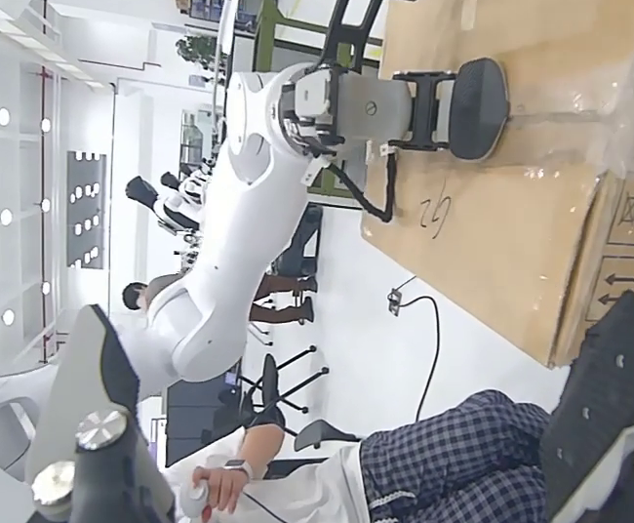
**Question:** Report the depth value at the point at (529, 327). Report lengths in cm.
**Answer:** Depth: 22.9cm.

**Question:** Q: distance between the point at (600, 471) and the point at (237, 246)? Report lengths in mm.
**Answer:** They're about 442mm apart.

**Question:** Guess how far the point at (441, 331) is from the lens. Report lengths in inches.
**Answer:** Depth: 71.1in.

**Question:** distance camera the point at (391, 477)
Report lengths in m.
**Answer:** The camera is 0.895m from the point at (391, 477).

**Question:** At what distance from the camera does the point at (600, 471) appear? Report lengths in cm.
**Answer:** Around 7.0cm.

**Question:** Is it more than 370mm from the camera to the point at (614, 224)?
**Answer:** No.

